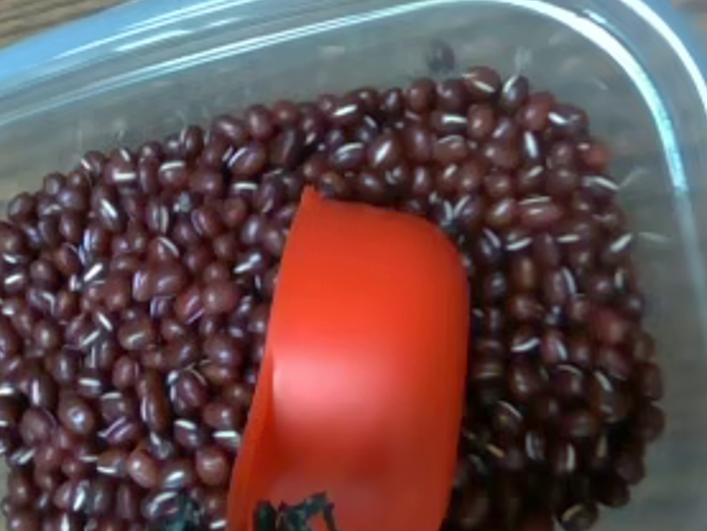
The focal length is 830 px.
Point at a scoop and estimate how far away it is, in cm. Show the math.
Pixel: (361, 376)
Opposite edges: (260, 364), (459, 410)
Size in pixels = √((459 − 260)² + (410 − 364)²) = 204 px
True size ≈ 3.2 cm
Distance = focal length × true size / size in pixels = 830 × 3.2 / 204 = 13.0 cm
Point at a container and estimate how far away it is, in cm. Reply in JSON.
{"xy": [271, 8], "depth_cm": 13.4}
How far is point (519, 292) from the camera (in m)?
0.158
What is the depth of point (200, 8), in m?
0.136
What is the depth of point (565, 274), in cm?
15.3
